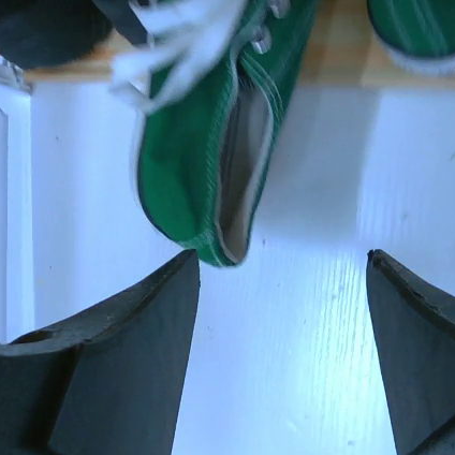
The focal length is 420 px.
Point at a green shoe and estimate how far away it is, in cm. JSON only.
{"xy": [445, 6], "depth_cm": 15.4}
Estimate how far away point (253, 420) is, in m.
0.250
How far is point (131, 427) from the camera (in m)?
0.083
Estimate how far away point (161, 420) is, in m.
0.102
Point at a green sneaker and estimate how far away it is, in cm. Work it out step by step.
Pixel: (229, 24)
Edge pixels: (113, 61), (284, 110)
Apparent size = √((284 − 113)² + (110 − 61)²) = 178 px
Actual size ≈ 7.2 cm
Depth = focal length × actual size / apparent size = 420 × 7.2 / 178 = 17.0 cm
